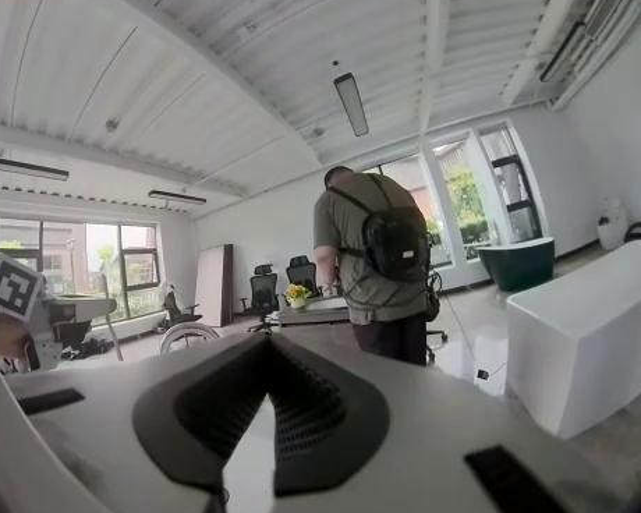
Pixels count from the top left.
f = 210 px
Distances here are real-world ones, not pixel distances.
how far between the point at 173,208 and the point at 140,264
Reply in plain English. The real-world distance between the point at 173,208 and the point at 140,264 is approximately 1.39 metres.
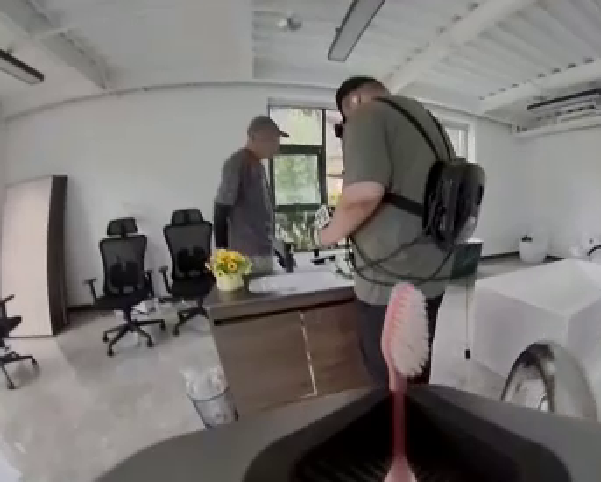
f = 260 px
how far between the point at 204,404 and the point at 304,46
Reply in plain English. The real-world distance between the point at 204,404 and the point at 304,46 is approximately 2.99 metres.
